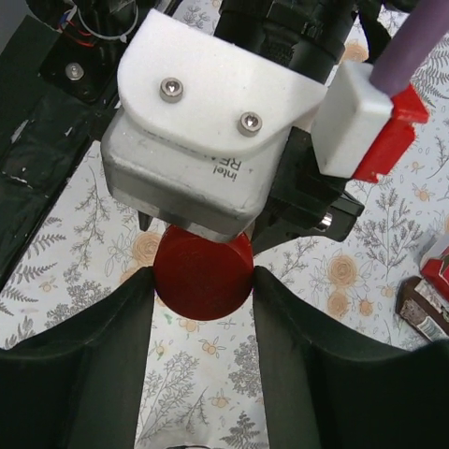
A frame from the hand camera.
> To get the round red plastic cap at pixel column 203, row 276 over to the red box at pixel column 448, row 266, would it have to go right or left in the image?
Right.
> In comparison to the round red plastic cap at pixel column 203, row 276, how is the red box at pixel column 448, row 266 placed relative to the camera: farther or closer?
Farther.
